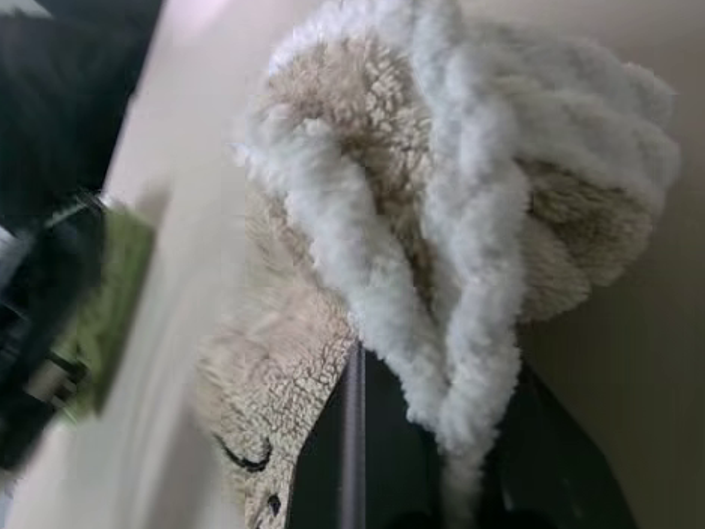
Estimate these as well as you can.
Query: Point to the can.
Result: I don't see any can in this image.
Query: Which would the camera see as farther away: point (20, 337) or the white edging @ (463, 353)?
Result: Point (20, 337) is the more distant one.
